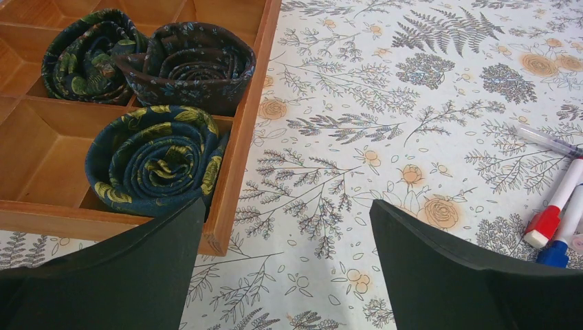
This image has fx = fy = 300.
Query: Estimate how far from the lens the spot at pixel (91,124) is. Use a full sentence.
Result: The camera is separated from the spot at pixel (91,124) by 241 millimeters.
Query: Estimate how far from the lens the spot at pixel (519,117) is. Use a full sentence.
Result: The camera is separated from the spot at pixel (519,117) by 297 millimeters.
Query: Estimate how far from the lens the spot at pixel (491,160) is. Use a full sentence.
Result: The camera is separated from the spot at pixel (491,160) by 268 millimeters.
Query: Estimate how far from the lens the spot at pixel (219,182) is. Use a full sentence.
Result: The camera is separated from the spot at pixel (219,182) by 190 millimeters.
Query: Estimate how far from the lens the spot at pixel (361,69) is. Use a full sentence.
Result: The camera is separated from the spot at pixel (361,69) by 326 millimeters.
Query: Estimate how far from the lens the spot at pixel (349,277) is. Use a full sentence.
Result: The camera is separated from the spot at pixel (349,277) by 210 millimeters.
